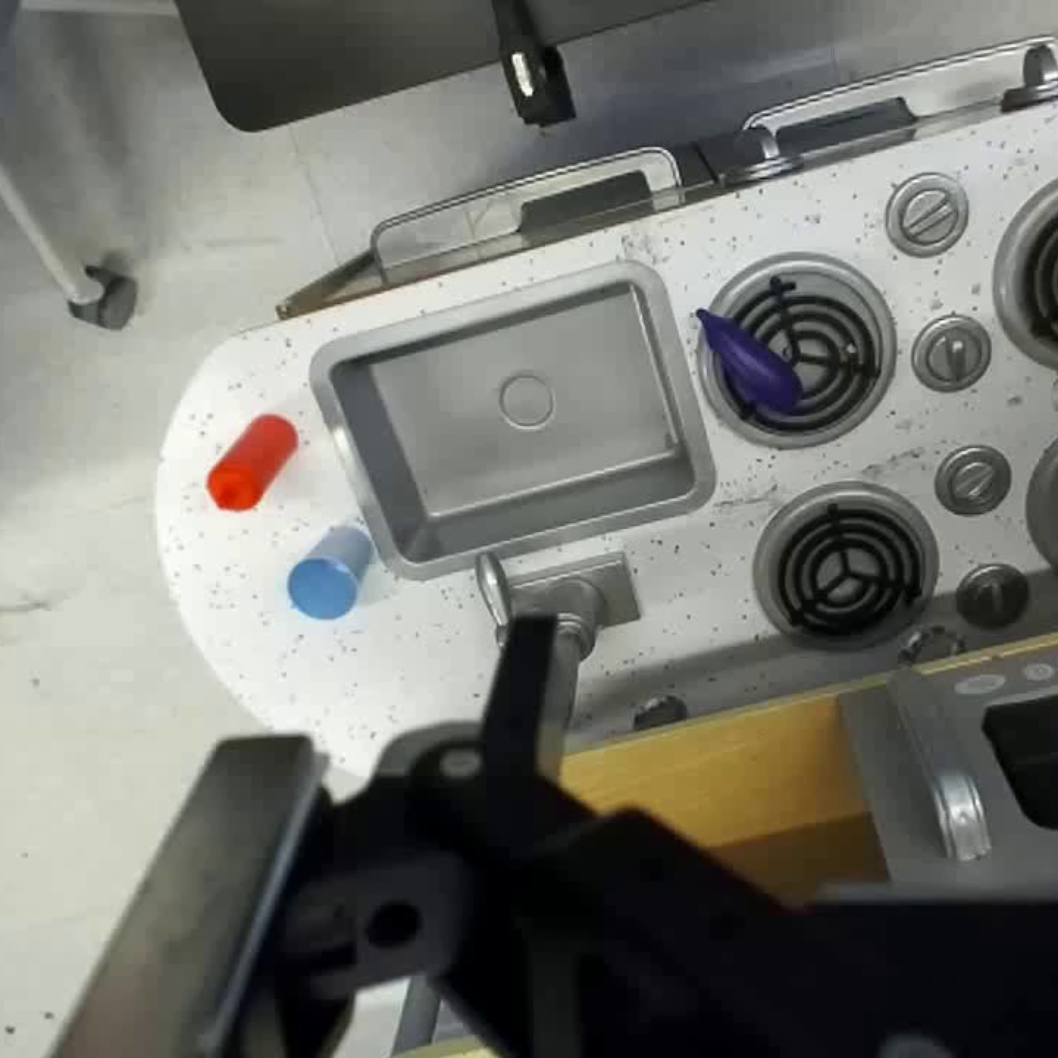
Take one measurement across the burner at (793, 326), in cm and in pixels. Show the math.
True size: about 13.0 cm
Edges: (782, 258), (813, 443)
Size in the image = sqrt((813 - 782)^2 + (443 - 258)^2) = 188 px
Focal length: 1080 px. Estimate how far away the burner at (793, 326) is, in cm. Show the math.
Distance = focal length * true size / size in the image = 1080 * 13.0 / 188 = 74.7 cm
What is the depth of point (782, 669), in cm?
80.1
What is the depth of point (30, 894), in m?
1.627
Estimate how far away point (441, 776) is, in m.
0.110
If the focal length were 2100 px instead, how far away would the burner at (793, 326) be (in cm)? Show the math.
Distance = focal length * true size / size in the image = 2100 * 13.0 / 188 = 145.2 cm
